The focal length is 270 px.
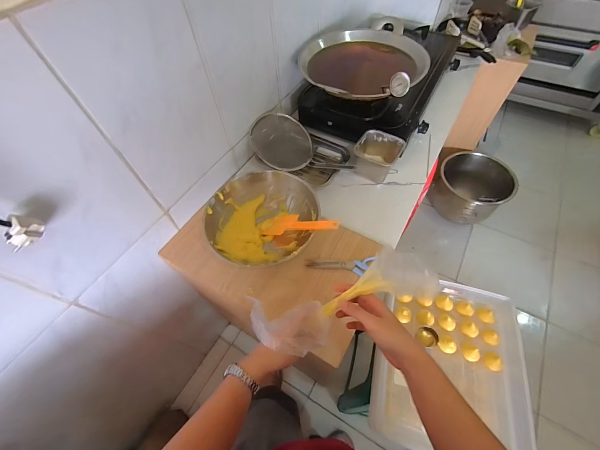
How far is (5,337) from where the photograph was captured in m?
0.45

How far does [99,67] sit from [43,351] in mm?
549

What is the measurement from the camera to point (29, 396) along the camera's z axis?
57.5cm

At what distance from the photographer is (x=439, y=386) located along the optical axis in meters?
0.33

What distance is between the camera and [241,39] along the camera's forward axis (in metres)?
0.61

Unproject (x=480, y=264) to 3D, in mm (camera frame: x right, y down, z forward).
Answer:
(917, 199, 1372)

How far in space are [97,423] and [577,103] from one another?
2853mm

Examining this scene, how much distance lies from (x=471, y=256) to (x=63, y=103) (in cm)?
161.2

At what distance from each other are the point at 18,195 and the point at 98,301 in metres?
0.29

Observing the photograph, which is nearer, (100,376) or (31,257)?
(31,257)

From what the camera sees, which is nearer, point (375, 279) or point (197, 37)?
point (375, 279)

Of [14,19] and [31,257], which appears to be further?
[31,257]

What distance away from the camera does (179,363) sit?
1.08 meters

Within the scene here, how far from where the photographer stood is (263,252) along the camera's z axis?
0.66 metres

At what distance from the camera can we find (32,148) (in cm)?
38.5

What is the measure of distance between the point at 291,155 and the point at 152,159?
1.350 ft

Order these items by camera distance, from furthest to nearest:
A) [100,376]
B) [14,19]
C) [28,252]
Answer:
[100,376] > [28,252] > [14,19]

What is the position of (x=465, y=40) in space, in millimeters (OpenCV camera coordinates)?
(664, -744, 1087)

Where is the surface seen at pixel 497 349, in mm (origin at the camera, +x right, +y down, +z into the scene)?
(465, 294, 637)

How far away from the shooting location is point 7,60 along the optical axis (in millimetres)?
332

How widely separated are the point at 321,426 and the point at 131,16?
1.31 meters

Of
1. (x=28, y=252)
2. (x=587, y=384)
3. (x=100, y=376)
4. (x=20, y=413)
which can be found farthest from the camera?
(x=587, y=384)

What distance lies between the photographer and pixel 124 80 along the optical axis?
0.44m
